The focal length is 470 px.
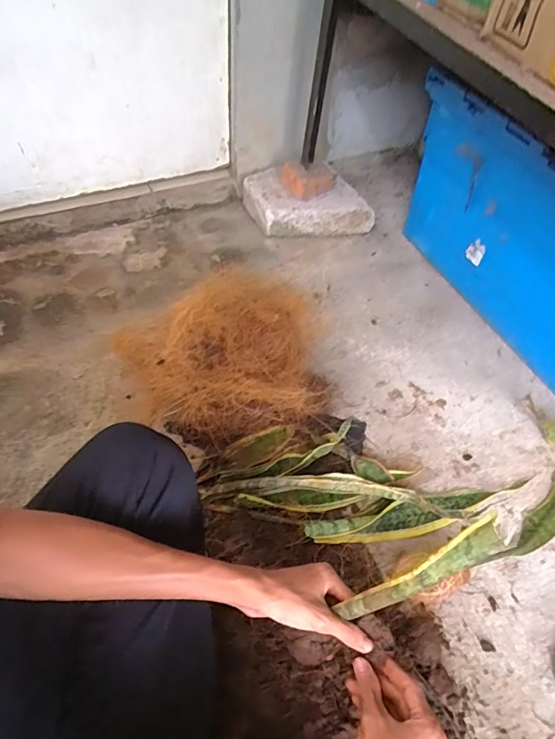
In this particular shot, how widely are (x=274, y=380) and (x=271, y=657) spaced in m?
0.354

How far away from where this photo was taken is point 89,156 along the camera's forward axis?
40.06 inches

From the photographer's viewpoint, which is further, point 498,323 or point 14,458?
point 498,323

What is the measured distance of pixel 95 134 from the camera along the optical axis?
1.025m

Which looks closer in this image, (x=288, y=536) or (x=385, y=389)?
(x=288, y=536)

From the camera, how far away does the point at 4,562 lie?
0.342 m

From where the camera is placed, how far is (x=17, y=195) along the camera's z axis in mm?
1006

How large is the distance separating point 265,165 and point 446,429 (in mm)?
723

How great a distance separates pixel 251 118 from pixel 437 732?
1.052 metres

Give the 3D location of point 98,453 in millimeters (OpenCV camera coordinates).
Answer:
(-182, 86, 462)

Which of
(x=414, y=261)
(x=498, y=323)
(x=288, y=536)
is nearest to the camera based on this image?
(x=288, y=536)

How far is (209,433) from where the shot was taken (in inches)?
27.38

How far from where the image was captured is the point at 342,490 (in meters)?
0.662

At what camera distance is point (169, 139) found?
1.041 metres

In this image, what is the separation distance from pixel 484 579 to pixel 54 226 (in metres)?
1.079

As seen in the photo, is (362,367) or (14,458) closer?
(14,458)

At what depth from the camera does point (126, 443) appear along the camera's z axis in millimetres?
466

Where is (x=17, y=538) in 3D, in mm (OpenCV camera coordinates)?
(-205, 134, 350)

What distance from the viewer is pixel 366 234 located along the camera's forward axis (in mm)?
1060

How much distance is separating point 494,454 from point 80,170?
0.984 meters

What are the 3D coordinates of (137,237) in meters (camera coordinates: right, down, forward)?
(-0.314, -0.292, 1.055)

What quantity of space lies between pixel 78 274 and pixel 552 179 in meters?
0.859

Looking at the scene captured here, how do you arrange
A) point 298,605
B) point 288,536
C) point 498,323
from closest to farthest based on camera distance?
point 298,605, point 288,536, point 498,323
